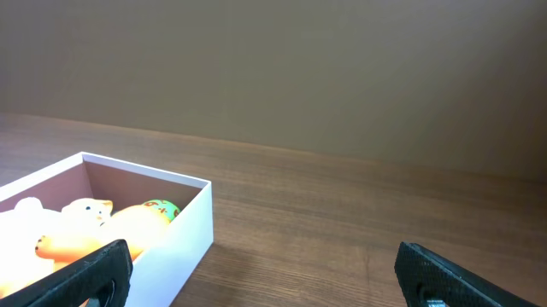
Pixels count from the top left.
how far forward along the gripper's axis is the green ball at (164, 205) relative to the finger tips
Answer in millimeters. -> Close to 192 mm.
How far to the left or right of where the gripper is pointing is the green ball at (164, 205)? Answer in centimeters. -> 12.4 cm left, more or less.
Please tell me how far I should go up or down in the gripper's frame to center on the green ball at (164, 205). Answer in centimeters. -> You'd move 11.7 cm down.
